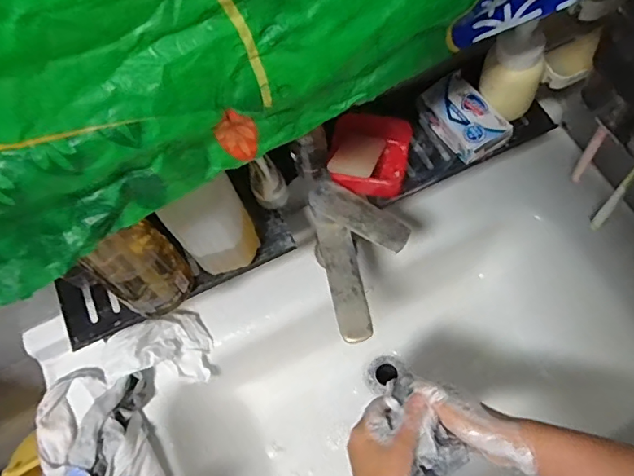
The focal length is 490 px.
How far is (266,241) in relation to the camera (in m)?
0.540

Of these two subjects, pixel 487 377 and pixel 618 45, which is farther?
pixel 487 377

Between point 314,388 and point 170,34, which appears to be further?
point 314,388

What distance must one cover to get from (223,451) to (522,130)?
0.563m

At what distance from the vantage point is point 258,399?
27.98 inches

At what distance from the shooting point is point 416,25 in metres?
0.289

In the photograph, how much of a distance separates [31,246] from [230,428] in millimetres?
468

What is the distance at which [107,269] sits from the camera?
1.525 feet

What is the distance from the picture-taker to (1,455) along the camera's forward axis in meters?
0.905

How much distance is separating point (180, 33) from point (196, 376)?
495 millimetres

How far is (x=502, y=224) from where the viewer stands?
2.344ft

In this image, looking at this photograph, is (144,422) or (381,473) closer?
(381,473)

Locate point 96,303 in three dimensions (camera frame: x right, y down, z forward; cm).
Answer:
(-22.7, 7.0, 53.4)

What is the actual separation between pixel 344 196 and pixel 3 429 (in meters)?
0.802

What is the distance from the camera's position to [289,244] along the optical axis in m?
0.536

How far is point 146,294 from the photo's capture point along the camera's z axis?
48.4 cm

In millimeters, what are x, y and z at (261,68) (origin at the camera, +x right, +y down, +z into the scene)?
(-27, -88, 264)

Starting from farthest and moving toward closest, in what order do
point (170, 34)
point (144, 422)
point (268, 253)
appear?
point (144, 422), point (268, 253), point (170, 34)

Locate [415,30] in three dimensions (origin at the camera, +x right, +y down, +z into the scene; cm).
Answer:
(6.1, -12.3, 29.3)

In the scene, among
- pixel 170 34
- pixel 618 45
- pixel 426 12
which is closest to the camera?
pixel 170 34

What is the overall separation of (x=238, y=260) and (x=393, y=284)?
0.983 ft

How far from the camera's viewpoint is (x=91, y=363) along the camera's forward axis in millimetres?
660

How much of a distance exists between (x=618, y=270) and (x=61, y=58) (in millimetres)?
685
